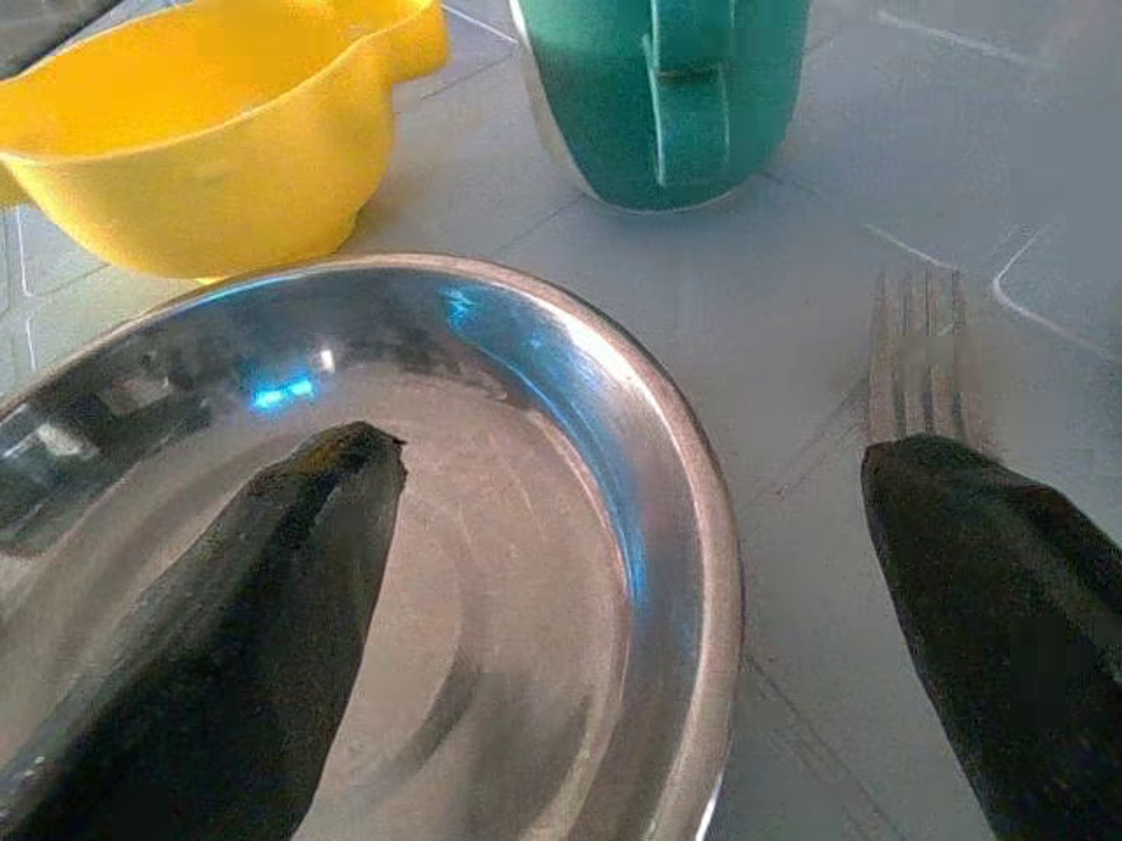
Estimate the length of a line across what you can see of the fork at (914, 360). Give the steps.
Real span: about 2.2 cm
Edge pixels: (870, 360), (970, 360)
Span in the image = 970 - 870 = 100 px
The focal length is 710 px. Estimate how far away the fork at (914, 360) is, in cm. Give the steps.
Distance from the camera = focal length * real span / span in the image = 710 * 2.2 / 100 = 15.6 cm
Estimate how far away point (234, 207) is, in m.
0.173
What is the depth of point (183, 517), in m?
0.163
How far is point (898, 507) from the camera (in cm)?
8.9
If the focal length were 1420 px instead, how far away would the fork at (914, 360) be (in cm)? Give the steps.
Distance from the camera = focal length * real span / span in the image = 1420 * 2.2 / 100 = 31.2 cm
